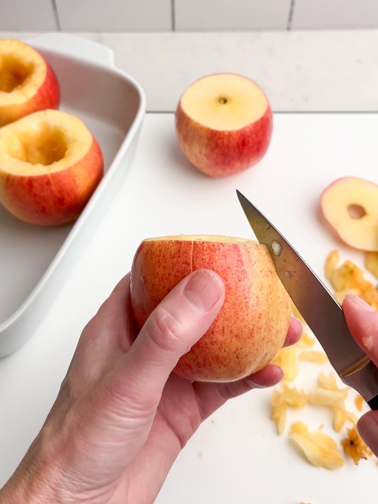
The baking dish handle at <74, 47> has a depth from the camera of 27.8 inches.
